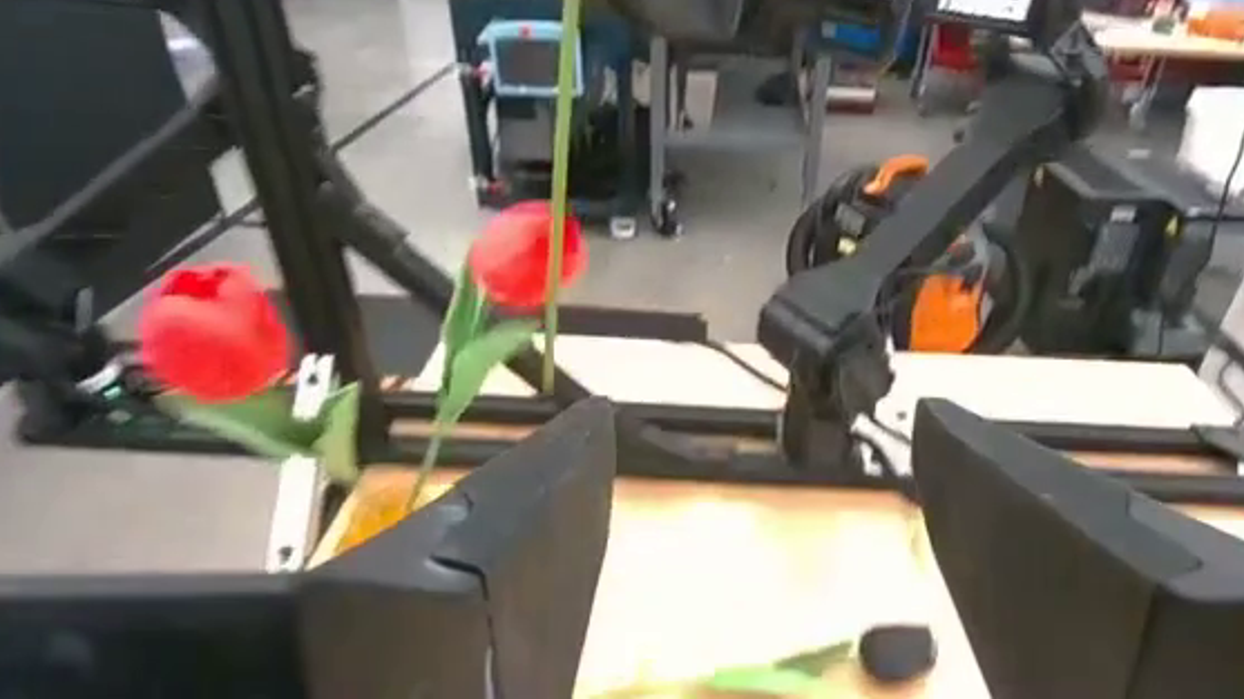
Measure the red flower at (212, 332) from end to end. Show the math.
Real span ≈ 4.2 cm
Endpoints: (204, 265), (221, 400)
Span in the image = √((221 − 204)² + (400 − 265)²) = 136 px
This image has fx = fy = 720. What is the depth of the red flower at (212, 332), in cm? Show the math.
Distance from the camera = focal length × real span / span in the image = 720 × 4.2 / 136 = 22.2 cm
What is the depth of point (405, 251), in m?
0.48
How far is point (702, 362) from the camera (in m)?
0.70
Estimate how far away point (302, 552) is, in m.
0.49
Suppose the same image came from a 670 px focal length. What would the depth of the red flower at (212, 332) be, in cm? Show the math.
Distance from the camera = focal length × real span / span in the image = 670 × 4.2 / 136 = 20.7 cm
